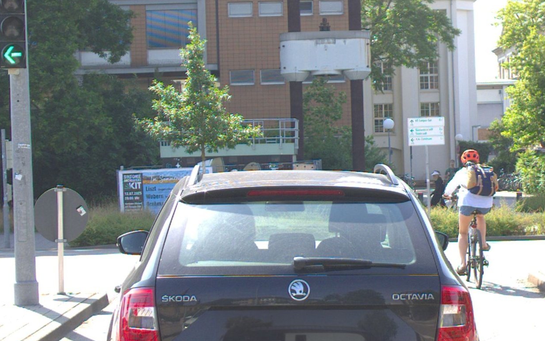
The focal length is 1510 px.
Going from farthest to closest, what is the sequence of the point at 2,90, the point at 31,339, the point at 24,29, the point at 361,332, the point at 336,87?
the point at 336,87, the point at 24,29, the point at 2,90, the point at 31,339, the point at 361,332

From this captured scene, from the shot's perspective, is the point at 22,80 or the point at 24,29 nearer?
the point at 22,80

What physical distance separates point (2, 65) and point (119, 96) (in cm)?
982

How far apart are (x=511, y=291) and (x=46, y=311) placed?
18.8 ft

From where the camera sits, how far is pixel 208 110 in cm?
4261

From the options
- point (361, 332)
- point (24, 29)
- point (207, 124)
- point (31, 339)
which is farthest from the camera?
point (24, 29)

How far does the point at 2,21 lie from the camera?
54.8 meters

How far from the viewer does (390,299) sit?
20.7ft

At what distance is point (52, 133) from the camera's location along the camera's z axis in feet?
178

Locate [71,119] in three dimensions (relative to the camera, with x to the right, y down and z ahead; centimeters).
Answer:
(-727, -182, 5469)

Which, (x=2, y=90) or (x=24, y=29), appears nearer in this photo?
(x=2, y=90)

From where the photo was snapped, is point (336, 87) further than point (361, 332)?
Yes

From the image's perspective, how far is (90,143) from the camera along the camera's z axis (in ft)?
179

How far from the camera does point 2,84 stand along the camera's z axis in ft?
173

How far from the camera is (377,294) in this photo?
6286 mm

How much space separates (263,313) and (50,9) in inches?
1978

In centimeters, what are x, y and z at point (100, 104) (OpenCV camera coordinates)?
(-629, -238, 5519)

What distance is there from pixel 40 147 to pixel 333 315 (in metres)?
49.1

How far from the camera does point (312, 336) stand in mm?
6348

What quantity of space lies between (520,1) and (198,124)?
39982mm

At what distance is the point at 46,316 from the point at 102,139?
4803 centimetres

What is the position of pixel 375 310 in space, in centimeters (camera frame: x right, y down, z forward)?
(43, 58, 623)

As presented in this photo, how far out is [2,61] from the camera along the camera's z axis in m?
54.1
